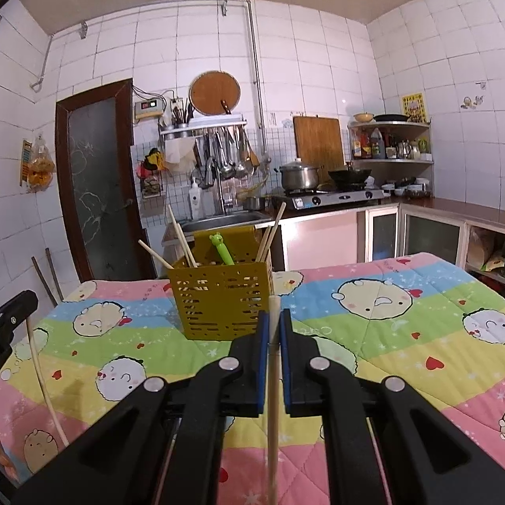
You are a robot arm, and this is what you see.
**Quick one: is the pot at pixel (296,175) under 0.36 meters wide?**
yep

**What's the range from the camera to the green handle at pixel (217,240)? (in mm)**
approx. 385 millimeters

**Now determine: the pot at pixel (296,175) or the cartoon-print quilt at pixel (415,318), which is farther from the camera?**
the pot

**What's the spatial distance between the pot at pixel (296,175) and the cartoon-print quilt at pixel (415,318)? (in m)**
approx. 1.233 meters

